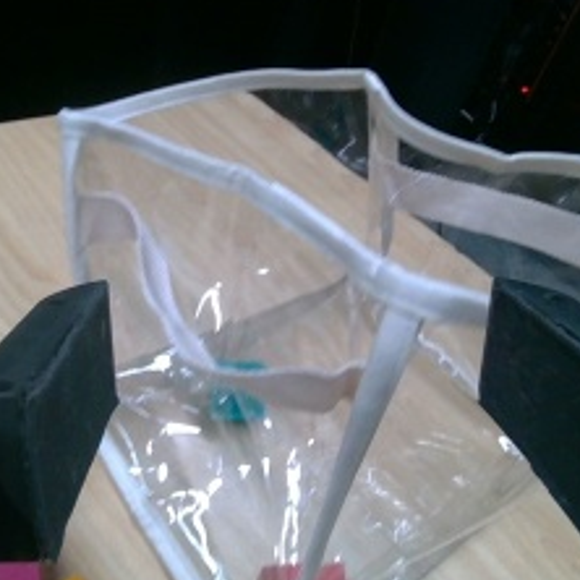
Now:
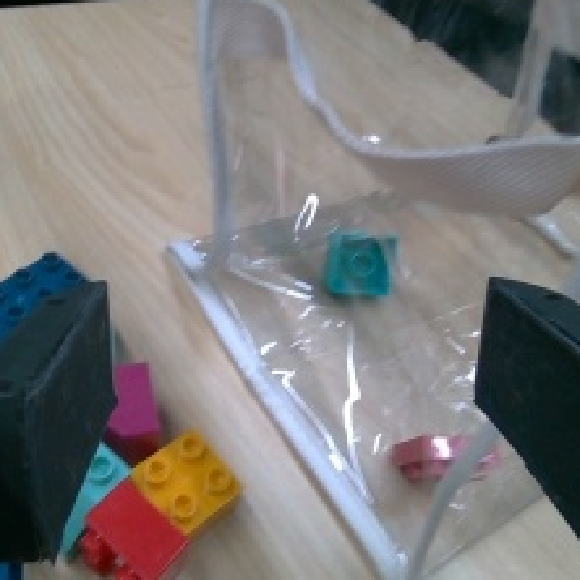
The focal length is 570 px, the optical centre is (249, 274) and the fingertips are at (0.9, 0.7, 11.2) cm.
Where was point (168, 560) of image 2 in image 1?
out of view
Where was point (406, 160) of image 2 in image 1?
[215, 376]
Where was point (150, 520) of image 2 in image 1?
out of view
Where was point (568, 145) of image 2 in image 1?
[326, 375]
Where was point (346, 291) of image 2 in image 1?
[222, 417]
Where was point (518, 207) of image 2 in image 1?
[306, 408]
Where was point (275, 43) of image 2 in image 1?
[134, 234]
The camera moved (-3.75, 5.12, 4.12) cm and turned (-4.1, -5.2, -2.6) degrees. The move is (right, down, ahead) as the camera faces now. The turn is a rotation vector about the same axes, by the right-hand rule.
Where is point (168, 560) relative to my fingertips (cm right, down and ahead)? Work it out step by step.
In image 1: out of view, so can't triangulate
Depth by eye ≈ 18.1 cm
Right of the camera = (x - centre x) × depth / focal length = (168 - 249) × 18.1 / 570 = -2.6 cm
Down from the camera = (y - centre y) × depth / focal length = (560 - 274) × 18.1 / 570 = 9.1 cm
From the fingertips = (right, down, depth) - fingertips = (-2.6, 9.1, 18.1) - (0.9, 0.7, 11.2) = (-3.5, 8.4, 6.9) cm
If I closed now, would that point be between the fingertips? no
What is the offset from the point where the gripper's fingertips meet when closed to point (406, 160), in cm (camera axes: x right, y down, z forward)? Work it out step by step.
In image 1: (215, 376)
Lens distortion: small
Corrected for the turn = (215, 376) rotated by (4.1, 5.2, 2.6) degrees = (263, 334)
Parallax in y = 334 - 160 = 174 px
Pixels from centre = 334 - 274 = 60 px
Depth = (focal length × move down - pixels from centre × move ahead) / parallax = (570 × 5.12 - 60 × 4.12) / 174 = (2918.4 - 247.2) / 174 = 2671.2 / 174 = 15.4 cm
Right of the camera = (x - centre x) × depth / focal length = (406 - 249) × 15.4 / 570 = 4.2 cm
Down from the camera = (y - centre y) × depth / focal length = (160 - 274) × 15.4 / 570 = -3.1 cm
From the fingertips = (right, down, depth) - fingertips = (4.2, -3.1, 15.4) - (0.9, 0.7, 11.2) = (3.3, -3.8, 4.2) cm
If I closed now, would that point be between the fingertips? no
